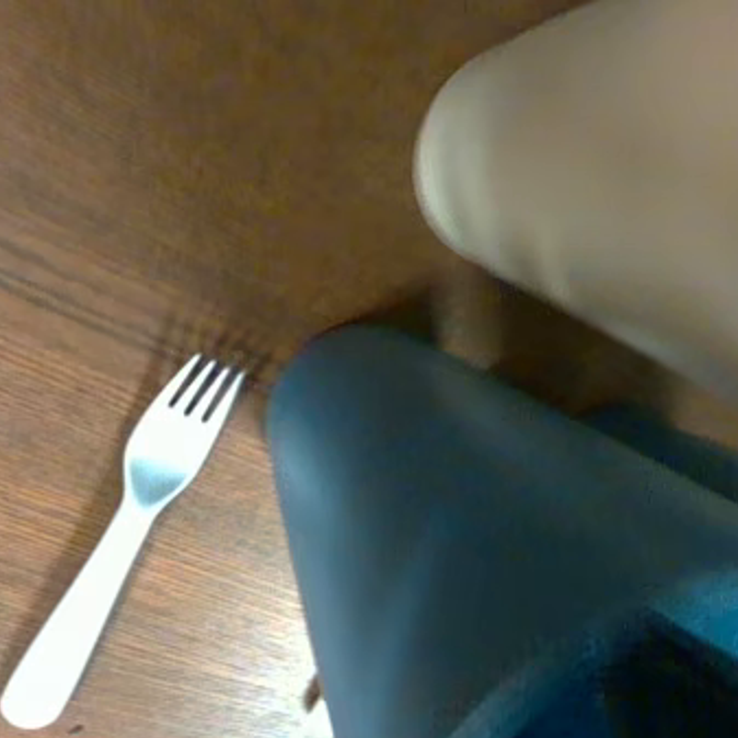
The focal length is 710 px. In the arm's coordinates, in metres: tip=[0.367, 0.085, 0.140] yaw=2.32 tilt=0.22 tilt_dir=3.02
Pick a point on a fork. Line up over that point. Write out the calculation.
Fork: at (185, 417)
Spot straight below the gripper: (211, 360)
Offset right in the image ≈ -0.010 m
Offset up in the image ≈ -0.018 m
Image right, in the arm's axes = (cos(yaw), sin(yaw)) = (cos(2.32), sin(2.32)) = (-0.681, 0.732)
Image up, in the arm's axes = (-sin(yaw), cos(yaw)) = (-0.732, -0.681)
Move = offset right · image right + offset up · image up = -0.010 · (-0.681, 0.732) + (-0.018) · (-0.732, -0.681) = (0.020, 0.005) m
Goal = tip + move = (0.367, 0.085) + (0.020, 0.005) = (0.387, 0.090) m
Distance to move = √(0.020² + 0.005²) = 0.021 m
Lined up before moving (within 0.02 m)? 0.021 ≥ 0.02, so no
